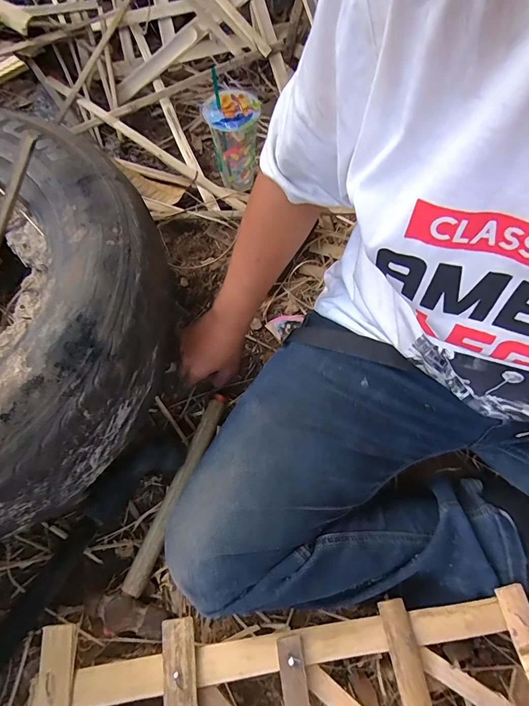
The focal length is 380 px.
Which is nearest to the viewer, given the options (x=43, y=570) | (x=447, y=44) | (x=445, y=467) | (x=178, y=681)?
(x=447, y=44)

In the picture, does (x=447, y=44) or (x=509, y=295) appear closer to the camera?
(x=447, y=44)

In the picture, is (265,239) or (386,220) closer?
(386,220)

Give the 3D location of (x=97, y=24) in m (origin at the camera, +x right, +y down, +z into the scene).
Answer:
(-0.350, -0.688, 0.790)

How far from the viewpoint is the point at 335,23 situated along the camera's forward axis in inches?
8.89

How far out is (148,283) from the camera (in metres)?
0.428

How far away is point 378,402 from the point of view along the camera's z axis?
1.359ft

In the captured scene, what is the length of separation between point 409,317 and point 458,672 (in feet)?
1.263

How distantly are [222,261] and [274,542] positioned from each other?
0.463 metres

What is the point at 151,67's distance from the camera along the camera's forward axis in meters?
0.773

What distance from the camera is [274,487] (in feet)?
1.196

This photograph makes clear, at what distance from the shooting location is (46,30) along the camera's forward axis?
2.556 ft

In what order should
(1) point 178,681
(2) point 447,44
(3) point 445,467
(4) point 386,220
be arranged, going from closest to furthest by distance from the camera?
(2) point 447,44
(4) point 386,220
(1) point 178,681
(3) point 445,467

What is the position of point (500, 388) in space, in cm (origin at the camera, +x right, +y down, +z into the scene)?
(21.4, 3.2, 34.2)

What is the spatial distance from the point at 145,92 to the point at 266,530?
34.83 inches

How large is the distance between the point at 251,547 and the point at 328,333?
248 mm

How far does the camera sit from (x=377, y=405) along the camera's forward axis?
0.413 metres

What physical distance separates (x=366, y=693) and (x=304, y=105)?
0.592 meters

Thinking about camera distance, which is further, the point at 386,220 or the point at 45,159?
the point at 45,159

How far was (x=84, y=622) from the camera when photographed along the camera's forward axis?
443 mm

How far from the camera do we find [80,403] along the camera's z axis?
0.358 metres

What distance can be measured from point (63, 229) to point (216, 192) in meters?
0.330

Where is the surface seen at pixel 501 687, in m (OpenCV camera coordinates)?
(0.285, 0.401, 0.453)
